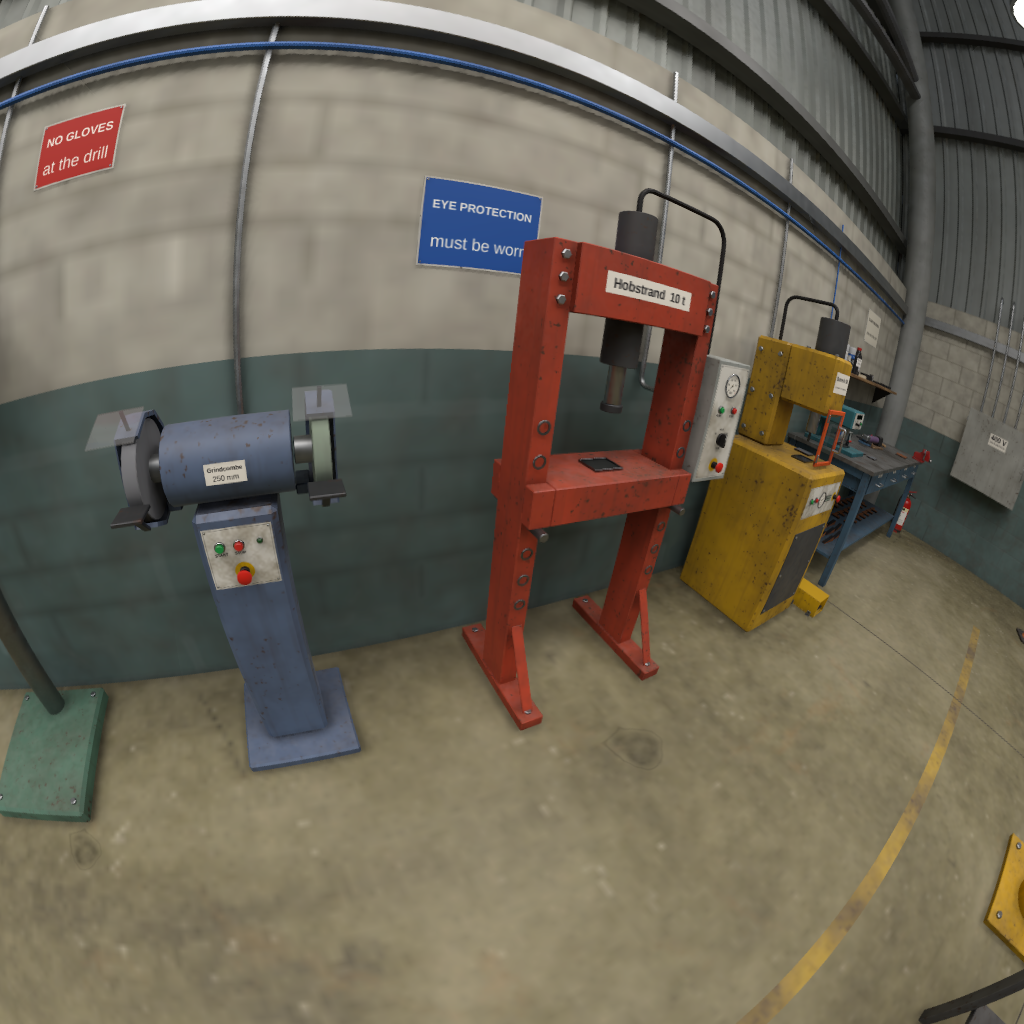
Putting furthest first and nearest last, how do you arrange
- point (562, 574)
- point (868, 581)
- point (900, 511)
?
point (900, 511)
point (868, 581)
point (562, 574)

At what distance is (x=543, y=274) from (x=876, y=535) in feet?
14.54

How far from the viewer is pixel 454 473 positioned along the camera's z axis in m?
1.58

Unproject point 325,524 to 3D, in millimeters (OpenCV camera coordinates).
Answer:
(-647, 43, 1432)

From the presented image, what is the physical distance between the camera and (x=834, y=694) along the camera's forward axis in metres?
1.61

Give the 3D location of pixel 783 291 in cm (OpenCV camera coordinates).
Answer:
(156.8, -127.4, 197.7)

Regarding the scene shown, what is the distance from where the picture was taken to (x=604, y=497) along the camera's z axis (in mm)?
1319

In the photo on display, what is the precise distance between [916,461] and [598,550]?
137.31 inches

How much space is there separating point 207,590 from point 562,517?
127.4 cm

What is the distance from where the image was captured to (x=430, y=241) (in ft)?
3.80

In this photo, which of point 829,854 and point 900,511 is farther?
point 900,511

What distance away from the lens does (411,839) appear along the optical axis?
103.0 centimetres

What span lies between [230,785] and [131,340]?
55.70 inches

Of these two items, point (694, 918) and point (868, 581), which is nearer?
point (694, 918)

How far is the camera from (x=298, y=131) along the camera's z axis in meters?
0.81

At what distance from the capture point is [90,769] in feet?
2.69

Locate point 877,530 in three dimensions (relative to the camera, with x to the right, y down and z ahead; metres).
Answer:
(3.859, 0.195, 3.512)

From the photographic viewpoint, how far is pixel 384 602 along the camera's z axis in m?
1.69

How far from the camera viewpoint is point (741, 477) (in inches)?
77.96

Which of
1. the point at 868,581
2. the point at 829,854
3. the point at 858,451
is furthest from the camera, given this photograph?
the point at 868,581

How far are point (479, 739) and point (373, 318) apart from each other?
144.0 centimetres

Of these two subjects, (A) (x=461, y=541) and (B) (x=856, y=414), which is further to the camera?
(B) (x=856, y=414)

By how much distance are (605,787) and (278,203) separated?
2.08 metres
